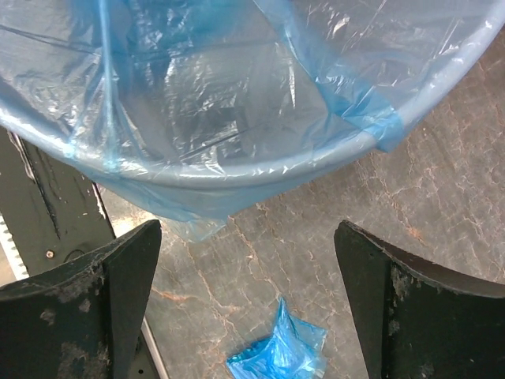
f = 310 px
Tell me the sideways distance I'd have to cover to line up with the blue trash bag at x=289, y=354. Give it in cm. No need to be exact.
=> right: 5 cm
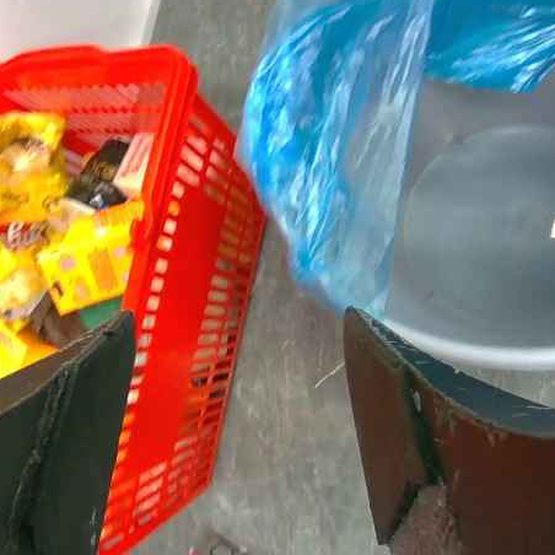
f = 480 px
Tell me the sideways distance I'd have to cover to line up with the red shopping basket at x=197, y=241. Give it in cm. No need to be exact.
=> left: 4 cm
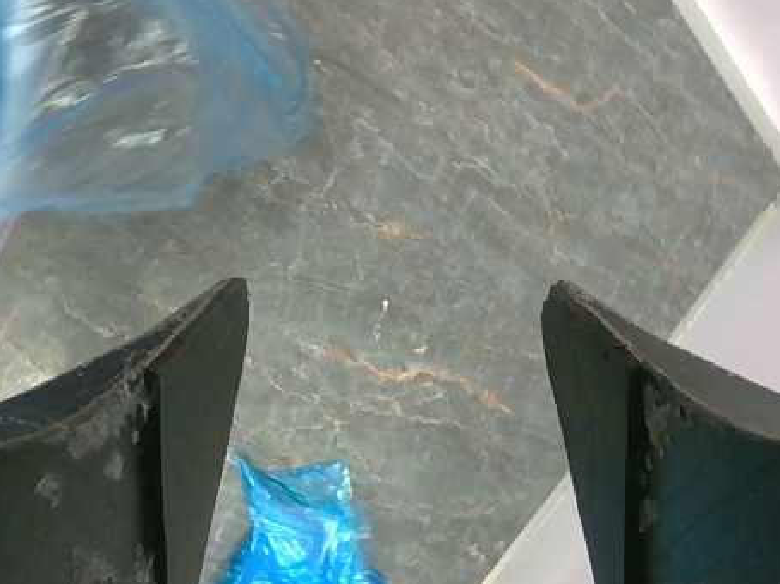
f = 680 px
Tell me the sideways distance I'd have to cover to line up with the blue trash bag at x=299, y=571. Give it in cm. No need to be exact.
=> left: 7 cm
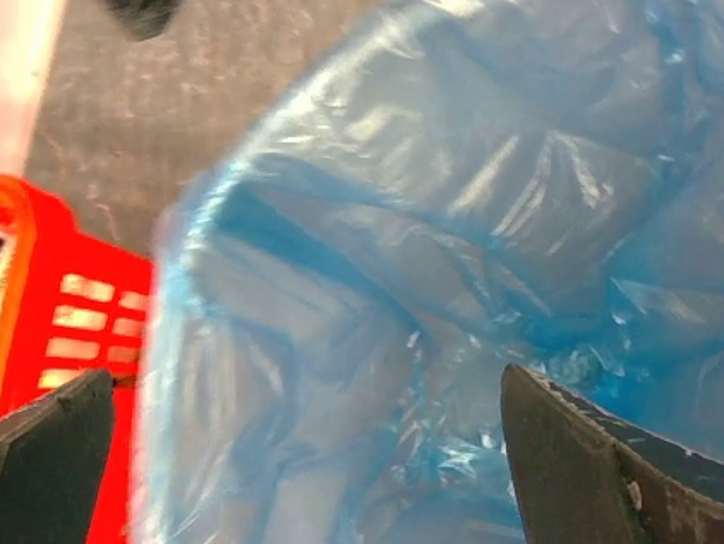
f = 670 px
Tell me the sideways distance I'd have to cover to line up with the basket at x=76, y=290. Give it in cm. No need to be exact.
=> left: 11 cm
